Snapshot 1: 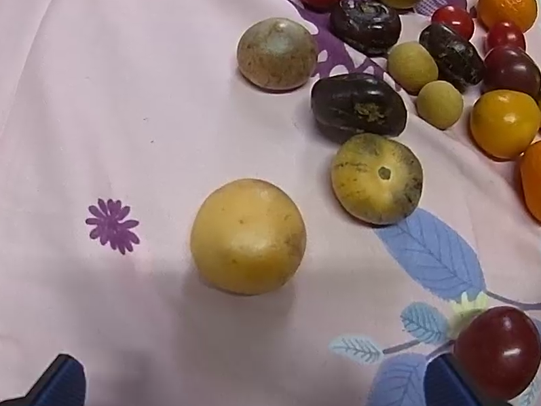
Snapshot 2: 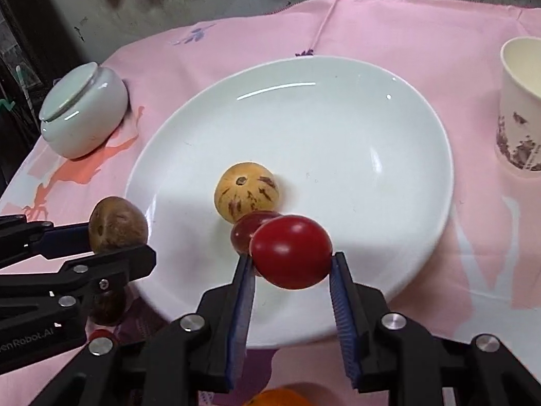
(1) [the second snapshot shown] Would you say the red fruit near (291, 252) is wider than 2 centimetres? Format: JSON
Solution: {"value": true}
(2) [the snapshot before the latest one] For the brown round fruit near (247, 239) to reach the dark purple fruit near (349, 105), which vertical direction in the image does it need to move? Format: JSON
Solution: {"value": "up"}
